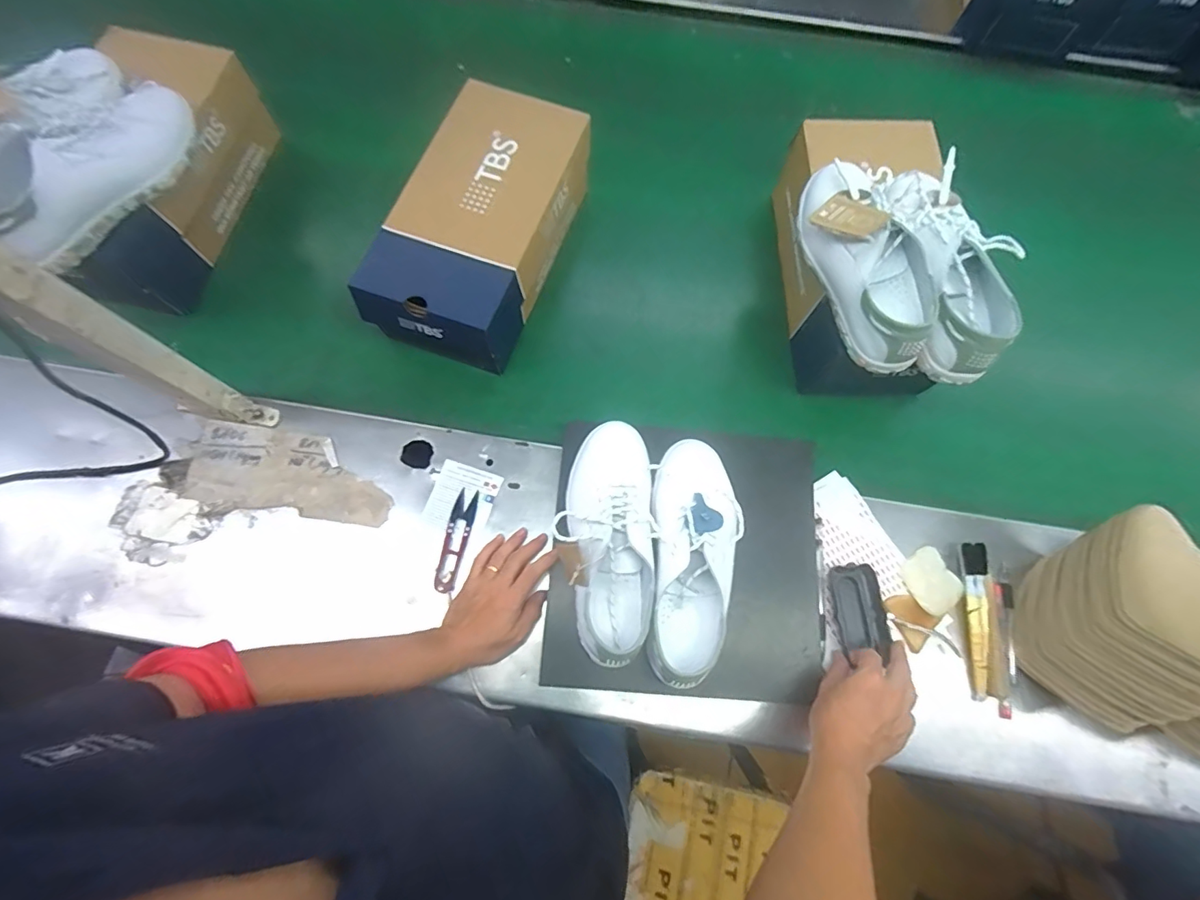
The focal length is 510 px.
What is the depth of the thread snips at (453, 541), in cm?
59.4
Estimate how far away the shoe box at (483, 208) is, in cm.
65.6
